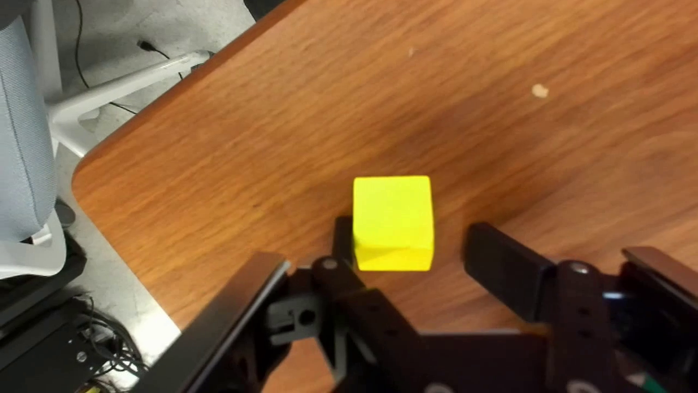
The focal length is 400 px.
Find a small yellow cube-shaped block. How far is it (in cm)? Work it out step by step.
Position in the image: (392, 218)
Edges: (393, 176), (393, 271)
Span in pixels = 271 - 176 = 95 px
Real span ≈ 3.6 cm
Depth = focal length × real span / span in pixels = 400 × 3.6 / 95 = 15.2 cm
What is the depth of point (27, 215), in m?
0.548
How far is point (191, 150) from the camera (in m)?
0.164
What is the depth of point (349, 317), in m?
0.092
